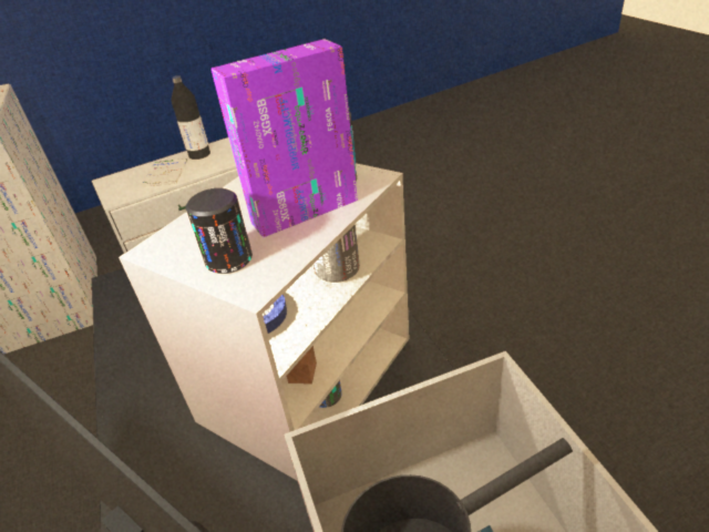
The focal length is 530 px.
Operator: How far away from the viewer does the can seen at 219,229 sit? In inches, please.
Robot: 29.1 inches
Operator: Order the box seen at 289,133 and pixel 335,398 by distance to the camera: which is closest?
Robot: the box seen at 289,133
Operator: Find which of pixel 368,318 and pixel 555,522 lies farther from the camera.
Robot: pixel 368,318
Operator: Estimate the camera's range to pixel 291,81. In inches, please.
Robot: 29.4 inches
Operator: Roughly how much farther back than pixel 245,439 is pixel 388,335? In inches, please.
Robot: 9.3 inches
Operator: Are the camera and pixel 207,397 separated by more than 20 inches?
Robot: yes
